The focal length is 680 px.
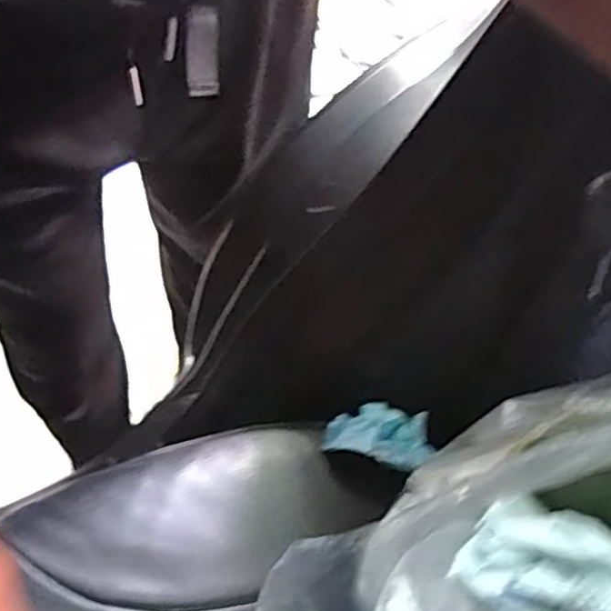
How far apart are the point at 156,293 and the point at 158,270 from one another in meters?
0.042

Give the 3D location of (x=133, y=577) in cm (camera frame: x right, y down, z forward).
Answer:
(-10.1, 16.0, 37.6)

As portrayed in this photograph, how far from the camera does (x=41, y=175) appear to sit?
1.939ft

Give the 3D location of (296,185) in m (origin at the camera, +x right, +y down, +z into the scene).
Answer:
(-0.010, -0.103, 0.624)

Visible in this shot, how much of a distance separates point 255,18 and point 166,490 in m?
0.400

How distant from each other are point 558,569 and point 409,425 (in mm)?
248

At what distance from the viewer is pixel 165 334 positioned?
108.2 centimetres

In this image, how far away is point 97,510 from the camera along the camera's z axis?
40.0 cm

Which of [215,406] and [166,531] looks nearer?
[166,531]

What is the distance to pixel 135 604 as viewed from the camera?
1.204 feet

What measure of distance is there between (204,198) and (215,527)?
1.219 ft

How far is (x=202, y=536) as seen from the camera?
407 millimetres

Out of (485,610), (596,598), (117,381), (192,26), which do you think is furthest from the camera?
(117,381)

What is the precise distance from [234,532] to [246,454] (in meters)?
0.064

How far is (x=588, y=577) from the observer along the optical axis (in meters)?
0.228

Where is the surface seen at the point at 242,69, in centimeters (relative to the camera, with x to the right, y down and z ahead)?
(-5.8, -20.3, 62.6)

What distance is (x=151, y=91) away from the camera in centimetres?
57.1

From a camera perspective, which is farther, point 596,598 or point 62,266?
point 62,266

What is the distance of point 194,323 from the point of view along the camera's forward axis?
0.725m

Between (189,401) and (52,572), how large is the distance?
24.2 cm

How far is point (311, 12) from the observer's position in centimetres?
63.1

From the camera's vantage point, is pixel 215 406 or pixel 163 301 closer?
pixel 215 406

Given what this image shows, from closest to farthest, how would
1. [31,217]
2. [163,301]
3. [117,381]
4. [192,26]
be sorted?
1. [192,26]
2. [31,217]
3. [117,381]
4. [163,301]
